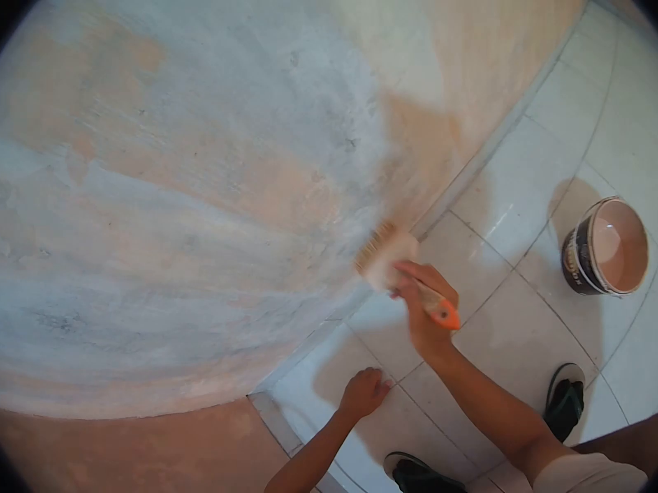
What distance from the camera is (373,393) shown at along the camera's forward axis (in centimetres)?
51.8

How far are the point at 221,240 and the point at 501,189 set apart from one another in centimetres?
61.2

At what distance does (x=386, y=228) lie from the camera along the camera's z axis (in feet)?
1.286

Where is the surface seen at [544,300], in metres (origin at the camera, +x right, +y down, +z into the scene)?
(0.493, 0.122, 0.413)

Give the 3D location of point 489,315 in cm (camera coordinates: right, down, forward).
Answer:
(36.8, 15.9, 48.2)

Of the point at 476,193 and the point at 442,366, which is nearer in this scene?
the point at 442,366

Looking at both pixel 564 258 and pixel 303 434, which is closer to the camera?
pixel 564 258

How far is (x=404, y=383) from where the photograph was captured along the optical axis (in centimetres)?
54.7

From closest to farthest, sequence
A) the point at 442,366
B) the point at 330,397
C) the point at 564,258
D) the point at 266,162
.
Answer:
the point at 266,162, the point at 442,366, the point at 564,258, the point at 330,397

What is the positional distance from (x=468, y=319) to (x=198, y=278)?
0.548 m

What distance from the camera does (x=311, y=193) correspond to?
279 millimetres

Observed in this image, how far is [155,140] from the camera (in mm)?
136

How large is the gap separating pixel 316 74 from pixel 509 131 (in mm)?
619

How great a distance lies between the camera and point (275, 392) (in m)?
0.711

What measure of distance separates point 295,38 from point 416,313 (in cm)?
32.5

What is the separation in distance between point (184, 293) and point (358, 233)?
27.0 centimetres

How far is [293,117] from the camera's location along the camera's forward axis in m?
0.197

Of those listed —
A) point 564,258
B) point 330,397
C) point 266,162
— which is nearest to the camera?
point 266,162

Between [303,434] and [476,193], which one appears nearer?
[476,193]

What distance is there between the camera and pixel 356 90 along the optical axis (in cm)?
21.1

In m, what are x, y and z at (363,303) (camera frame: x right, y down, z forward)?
(0.090, 0.149, 0.647)

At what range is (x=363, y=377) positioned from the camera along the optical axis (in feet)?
1.833

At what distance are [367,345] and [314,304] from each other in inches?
9.11
